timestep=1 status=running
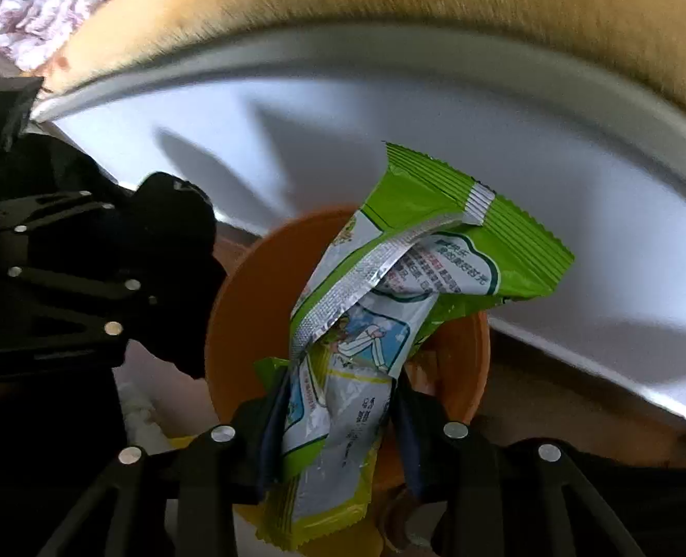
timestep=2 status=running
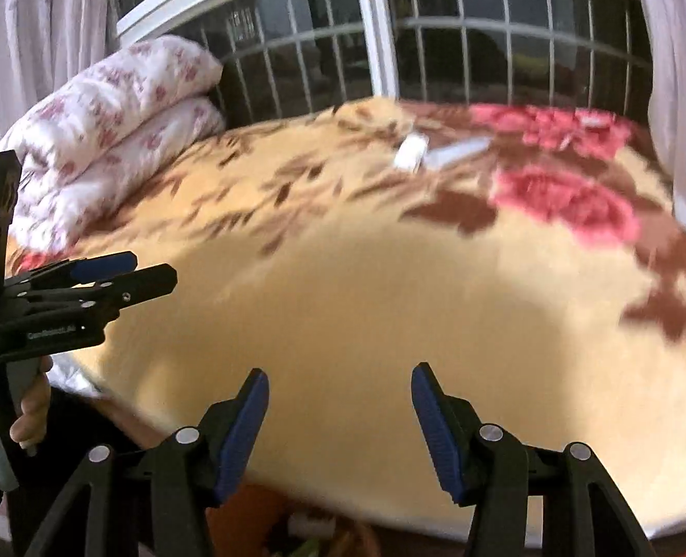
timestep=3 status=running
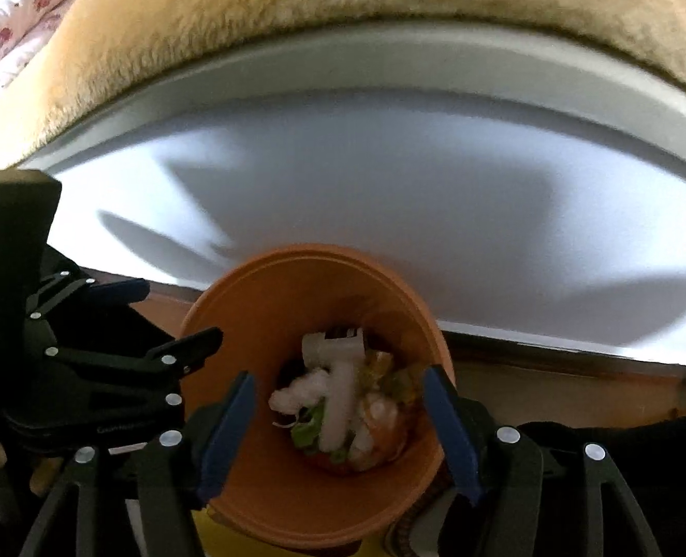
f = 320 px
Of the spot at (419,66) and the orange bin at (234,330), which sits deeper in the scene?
The farther one is the orange bin at (234,330).
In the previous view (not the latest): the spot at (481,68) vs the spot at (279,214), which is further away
The spot at (481,68).
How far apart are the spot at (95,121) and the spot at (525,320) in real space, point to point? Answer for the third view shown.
Just about 40.6 cm.
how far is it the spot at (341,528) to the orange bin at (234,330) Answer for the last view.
Around 21.1 cm.
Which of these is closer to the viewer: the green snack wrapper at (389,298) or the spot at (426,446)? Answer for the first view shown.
The nearer one is the spot at (426,446).
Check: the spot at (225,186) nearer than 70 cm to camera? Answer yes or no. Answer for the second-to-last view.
yes
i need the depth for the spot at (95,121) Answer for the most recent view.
11.4 cm, roughly.
